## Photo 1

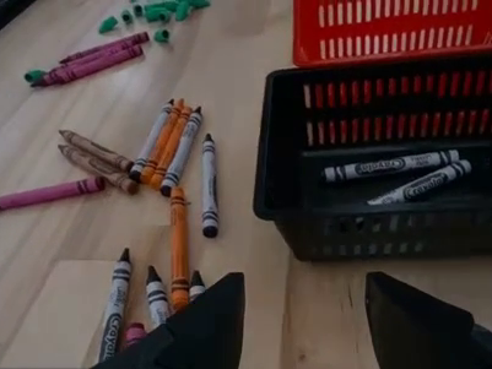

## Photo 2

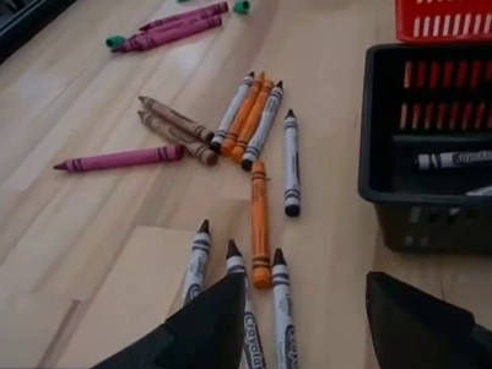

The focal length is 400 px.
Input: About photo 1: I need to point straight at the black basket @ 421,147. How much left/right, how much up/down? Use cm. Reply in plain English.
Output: To line the gripper up with the black basket @ 421,147, it should move 8.0 centimeters to the right and 1.6 centimeters up.
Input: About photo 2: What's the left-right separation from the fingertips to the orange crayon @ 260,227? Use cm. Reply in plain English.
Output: The lateral offset of the orange crayon @ 260,227 from the gripper fingertips is 1.9 centimeters to the left.
